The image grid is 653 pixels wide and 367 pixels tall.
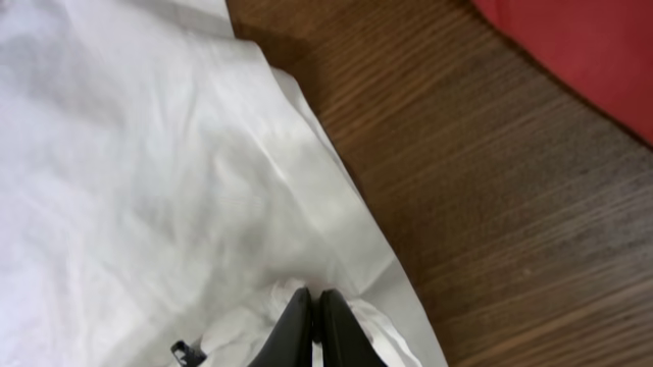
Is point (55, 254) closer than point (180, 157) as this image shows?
No

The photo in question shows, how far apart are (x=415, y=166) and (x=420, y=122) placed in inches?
0.78

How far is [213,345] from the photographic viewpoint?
185 millimetres

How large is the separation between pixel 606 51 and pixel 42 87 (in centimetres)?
26.8

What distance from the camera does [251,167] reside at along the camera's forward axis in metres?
0.165

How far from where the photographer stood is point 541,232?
0.479 feet

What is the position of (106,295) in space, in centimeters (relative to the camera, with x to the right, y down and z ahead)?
(-12.7, 6.6, 19.2)

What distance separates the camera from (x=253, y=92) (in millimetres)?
156

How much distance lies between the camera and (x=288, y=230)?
0.546 ft

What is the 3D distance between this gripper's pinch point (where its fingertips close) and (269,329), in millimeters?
97

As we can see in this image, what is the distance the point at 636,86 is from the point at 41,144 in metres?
0.287

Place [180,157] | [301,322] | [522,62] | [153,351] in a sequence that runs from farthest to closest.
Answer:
[153,351] → [180,157] → [522,62] → [301,322]

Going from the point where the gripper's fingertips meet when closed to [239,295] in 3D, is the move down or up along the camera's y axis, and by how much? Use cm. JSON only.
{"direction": "down", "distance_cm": 2.6}

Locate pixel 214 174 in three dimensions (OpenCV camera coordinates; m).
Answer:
(-0.055, -0.004, 0.168)

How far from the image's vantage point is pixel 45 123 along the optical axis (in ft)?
0.590

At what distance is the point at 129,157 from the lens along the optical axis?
0.176 metres

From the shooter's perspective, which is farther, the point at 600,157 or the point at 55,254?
the point at 55,254

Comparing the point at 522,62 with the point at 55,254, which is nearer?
the point at 522,62

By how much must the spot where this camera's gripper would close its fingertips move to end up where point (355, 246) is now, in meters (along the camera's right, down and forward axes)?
(0.016, -0.004, 0.066)

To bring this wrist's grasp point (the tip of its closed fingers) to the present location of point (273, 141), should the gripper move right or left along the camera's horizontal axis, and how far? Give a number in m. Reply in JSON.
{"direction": "left", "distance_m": 0.024}

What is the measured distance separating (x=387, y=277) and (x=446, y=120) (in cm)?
7.9

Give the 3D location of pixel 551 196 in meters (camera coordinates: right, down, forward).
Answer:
(0.100, 0.006, 0.143)

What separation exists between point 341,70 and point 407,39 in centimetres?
3.2

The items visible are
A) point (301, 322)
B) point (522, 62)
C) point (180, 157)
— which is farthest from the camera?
point (180, 157)

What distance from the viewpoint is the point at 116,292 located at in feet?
0.624

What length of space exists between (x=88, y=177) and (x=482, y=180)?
0.204 m

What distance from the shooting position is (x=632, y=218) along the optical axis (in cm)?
13.9
